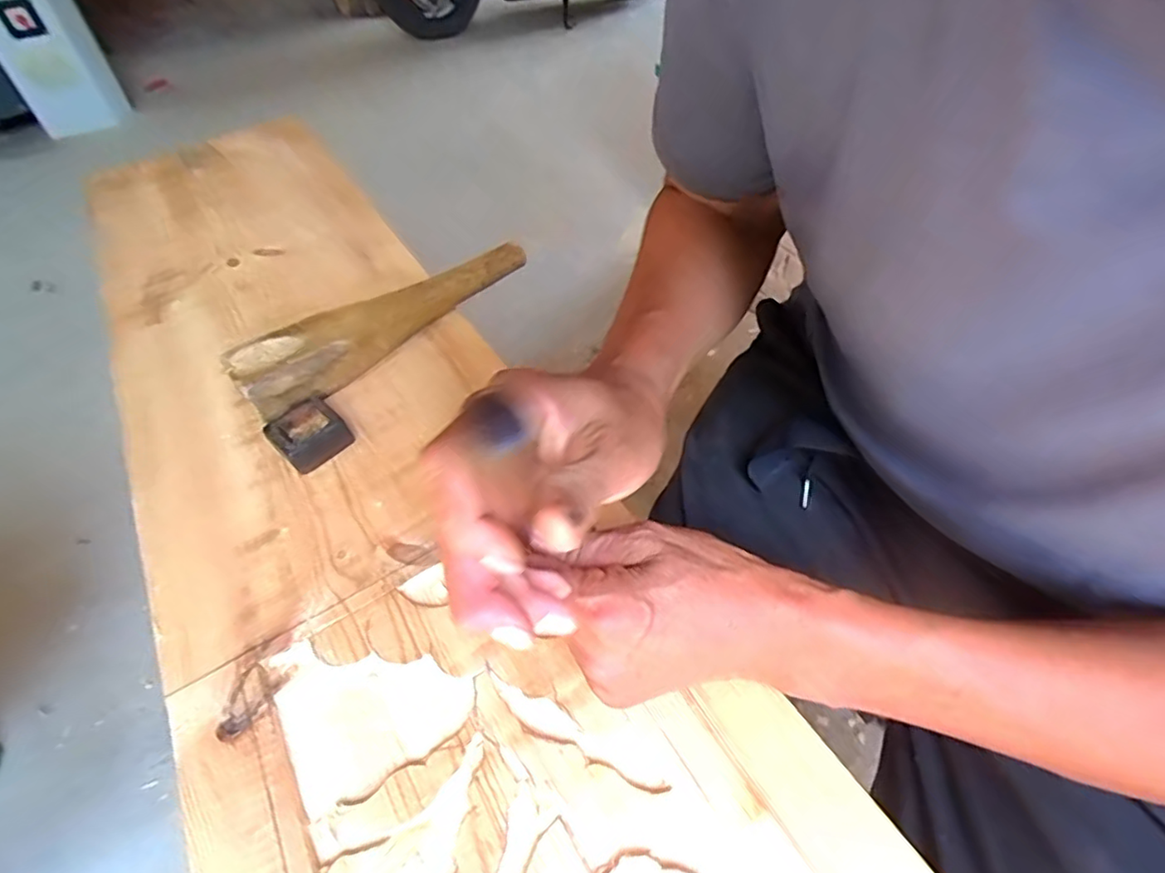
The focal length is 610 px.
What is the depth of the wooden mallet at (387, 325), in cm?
53.3
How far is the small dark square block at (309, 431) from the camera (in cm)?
46.3
